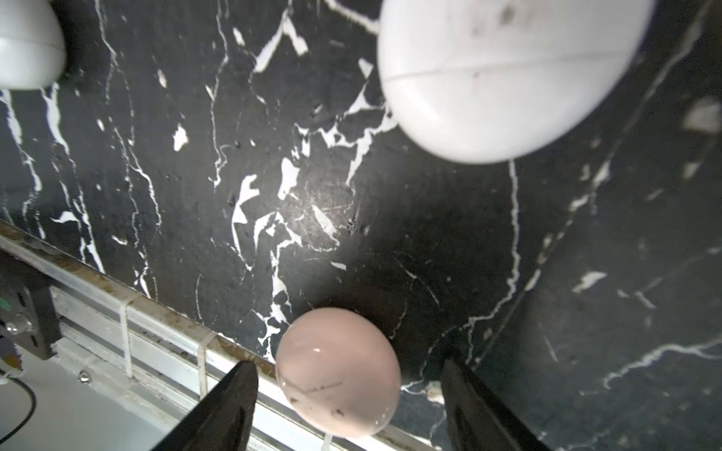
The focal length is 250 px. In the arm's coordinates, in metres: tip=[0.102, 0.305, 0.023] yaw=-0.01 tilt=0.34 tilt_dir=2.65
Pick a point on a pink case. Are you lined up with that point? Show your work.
Pink case: pixel (338, 370)
Spot straight below the gripper: (351, 372)
Offset right in the picture: about -0.002 m
Offset up in the picture: about 0.007 m
Picture right, in the arm's axes = (cos(yaw), sin(yaw)) = (cos(-0.01), sin(-0.01)) = (1.000, -0.010)
Picture up, in the arm's axes = (-sin(yaw), cos(yaw)) = (0.010, 1.000)
Move = offset right * picture right + offset up * picture up = -0.002 * (1.000, -0.010) + 0.007 * (0.010, 1.000) = (-0.002, 0.007) m
Target = tip + move = (0.102, 0.305) + (-0.002, 0.007) = (0.100, 0.312) m
Length of the move = sqrt((-0.002)^2 + 0.007^2) = 0.007 m
Lined up (within 0.02 m)? 0.007 < 0.02, so yes
